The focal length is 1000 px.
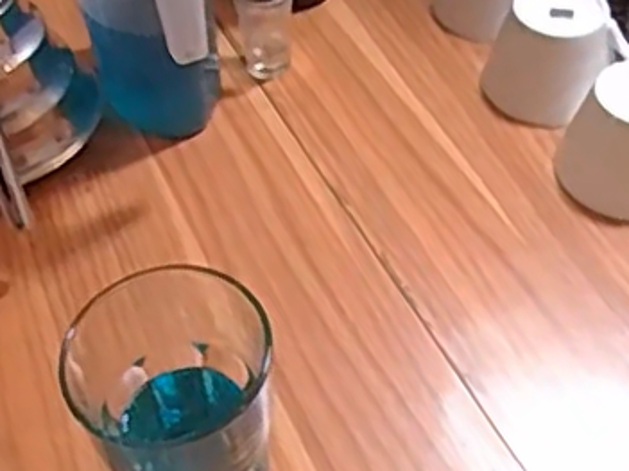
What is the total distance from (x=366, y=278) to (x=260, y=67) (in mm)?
202

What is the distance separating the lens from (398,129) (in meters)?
0.669

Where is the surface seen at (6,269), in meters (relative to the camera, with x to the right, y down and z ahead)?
(-0.189, 0.021, 0.610)

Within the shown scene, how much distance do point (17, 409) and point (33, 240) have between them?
120mm

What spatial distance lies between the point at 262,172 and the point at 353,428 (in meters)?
0.190

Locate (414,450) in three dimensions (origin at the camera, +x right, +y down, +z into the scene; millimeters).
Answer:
(51, 109, 524)

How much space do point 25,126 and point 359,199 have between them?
0.701 feet

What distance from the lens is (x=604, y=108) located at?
59.2 centimetres

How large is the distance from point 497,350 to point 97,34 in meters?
0.322

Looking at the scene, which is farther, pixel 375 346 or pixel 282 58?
pixel 282 58

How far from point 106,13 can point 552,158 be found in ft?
0.993

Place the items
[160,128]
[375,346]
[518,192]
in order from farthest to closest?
[160,128] → [518,192] → [375,346]

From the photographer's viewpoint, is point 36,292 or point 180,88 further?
point 180,88

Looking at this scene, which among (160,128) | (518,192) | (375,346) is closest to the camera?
(375,346)

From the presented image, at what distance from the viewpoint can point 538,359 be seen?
0.555 m

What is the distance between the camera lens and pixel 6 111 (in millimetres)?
601

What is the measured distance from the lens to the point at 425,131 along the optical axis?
2.190 feet

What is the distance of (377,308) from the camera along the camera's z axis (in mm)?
581

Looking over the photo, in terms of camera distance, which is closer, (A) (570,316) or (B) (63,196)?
(A) (570,316)

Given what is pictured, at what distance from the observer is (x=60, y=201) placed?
2.108 ft

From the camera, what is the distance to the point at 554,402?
538mm

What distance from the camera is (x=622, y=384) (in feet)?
1.776

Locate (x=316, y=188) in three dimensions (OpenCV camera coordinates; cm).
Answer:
(0.1, -3.0, 63.6)
